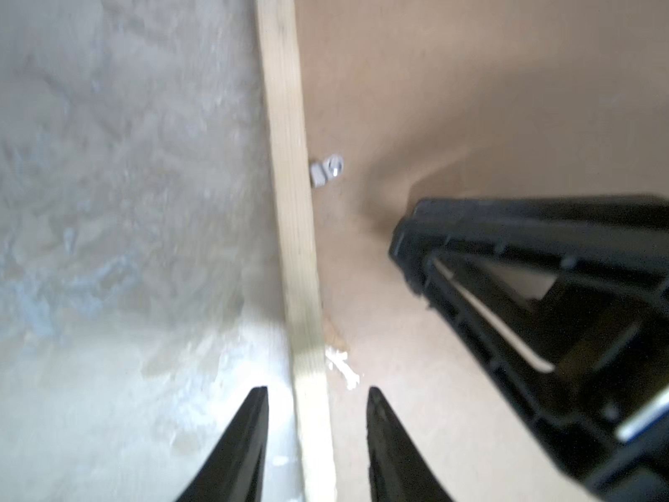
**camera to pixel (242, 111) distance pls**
It's 4.6 in away.

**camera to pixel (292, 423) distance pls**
It's 5.5 in away.

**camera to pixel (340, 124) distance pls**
It's 5.0 in away.

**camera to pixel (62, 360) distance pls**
It's 4.4 in away.

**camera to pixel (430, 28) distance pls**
It's 5.2 in away.

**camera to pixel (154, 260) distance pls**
It's 4.6 in away.

